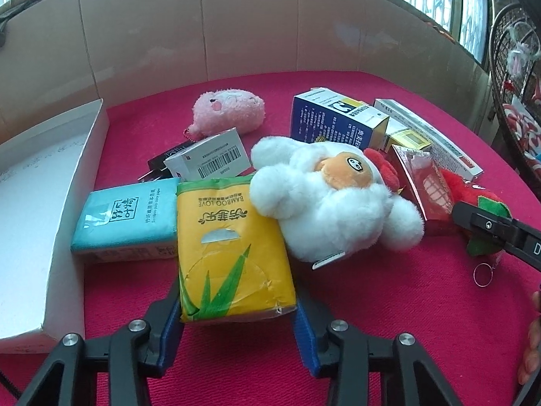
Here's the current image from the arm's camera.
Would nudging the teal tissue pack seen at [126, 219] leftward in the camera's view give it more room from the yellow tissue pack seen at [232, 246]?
Yes.

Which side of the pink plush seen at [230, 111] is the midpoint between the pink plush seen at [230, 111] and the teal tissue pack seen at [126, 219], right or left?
Left.

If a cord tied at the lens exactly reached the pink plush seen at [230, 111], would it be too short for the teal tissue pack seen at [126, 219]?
No.

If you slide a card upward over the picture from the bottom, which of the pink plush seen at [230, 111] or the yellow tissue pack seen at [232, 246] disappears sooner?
The yellow tissue pack.

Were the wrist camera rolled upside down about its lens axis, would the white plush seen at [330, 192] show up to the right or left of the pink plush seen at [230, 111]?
Left.

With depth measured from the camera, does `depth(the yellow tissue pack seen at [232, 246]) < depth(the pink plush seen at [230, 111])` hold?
Yes.

